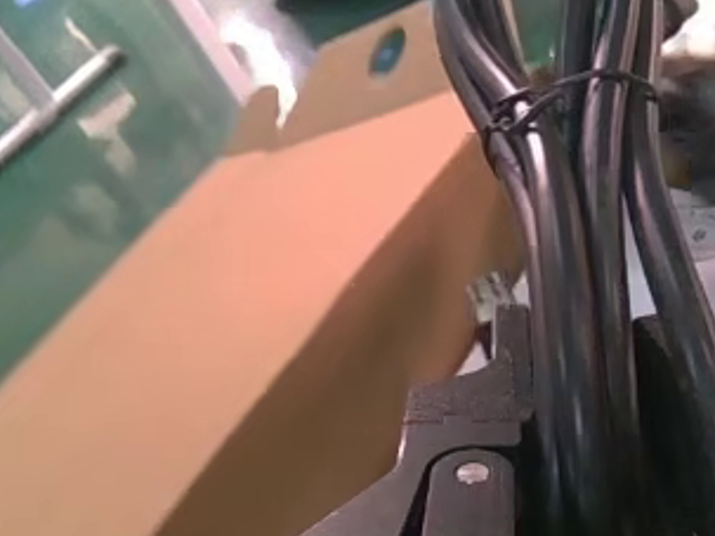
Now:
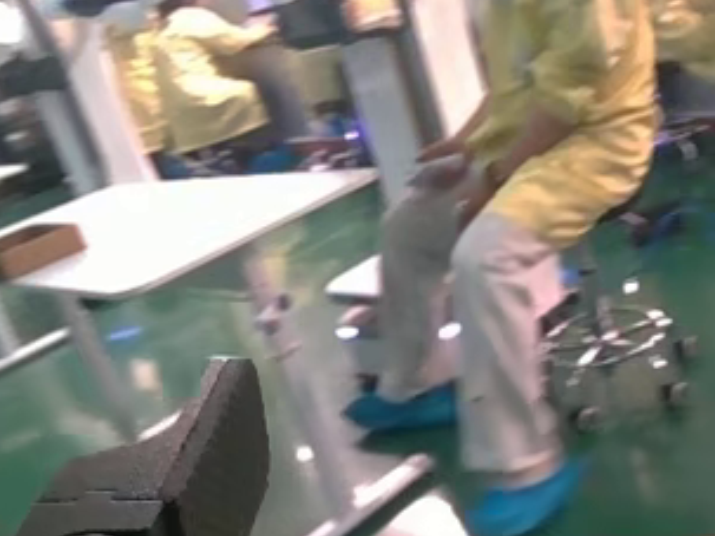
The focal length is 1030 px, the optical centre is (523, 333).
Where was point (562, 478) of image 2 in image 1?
hidden
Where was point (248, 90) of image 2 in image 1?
out of view
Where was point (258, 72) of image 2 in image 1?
out of view
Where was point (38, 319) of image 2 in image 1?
out of view
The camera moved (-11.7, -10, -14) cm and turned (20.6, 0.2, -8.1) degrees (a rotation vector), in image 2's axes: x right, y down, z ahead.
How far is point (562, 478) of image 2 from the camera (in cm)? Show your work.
Match in image 1: hidden, so can't triangulate
Estimated depth ≈ 221.6 cm
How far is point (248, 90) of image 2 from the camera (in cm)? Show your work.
Match in image 1: out of view, so can't triangulate
Estimated depth ≈ 491.4 cm
